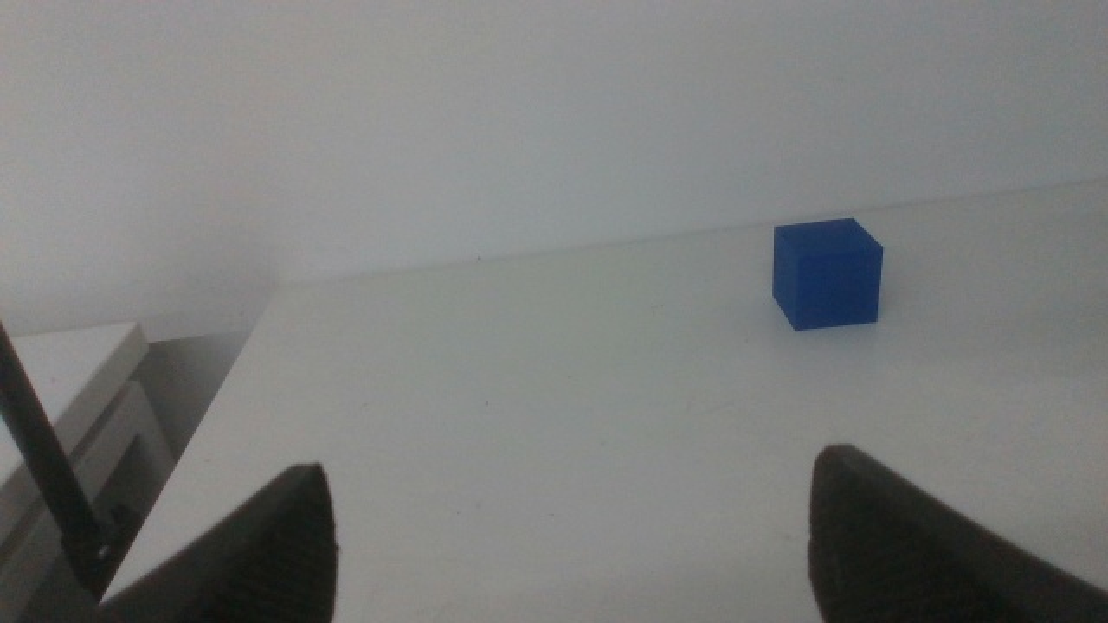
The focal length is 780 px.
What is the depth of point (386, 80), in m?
0.592
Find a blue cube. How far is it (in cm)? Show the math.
Location: (826, 274)
Endpoints: (773, 274), (880, 274)
Size in the image = 880 − 773 = 107 px
Real size ≈ 6.6 cm
Depth = focal length × real size / size in the image = 780 × 6.6 / 107 = 48.1 cm
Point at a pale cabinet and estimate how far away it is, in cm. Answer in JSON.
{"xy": [70, 416], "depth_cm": 52.8}
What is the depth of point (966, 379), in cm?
43.0
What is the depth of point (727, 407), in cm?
43.6
